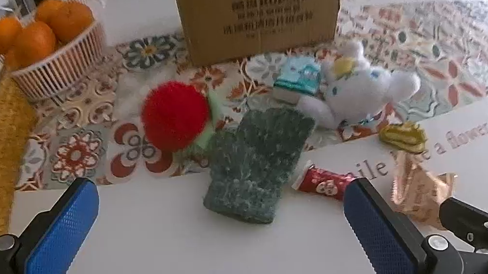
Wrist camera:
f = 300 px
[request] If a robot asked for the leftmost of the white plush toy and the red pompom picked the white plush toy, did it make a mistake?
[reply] Yes
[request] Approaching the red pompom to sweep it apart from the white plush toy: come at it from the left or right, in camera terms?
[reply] Right
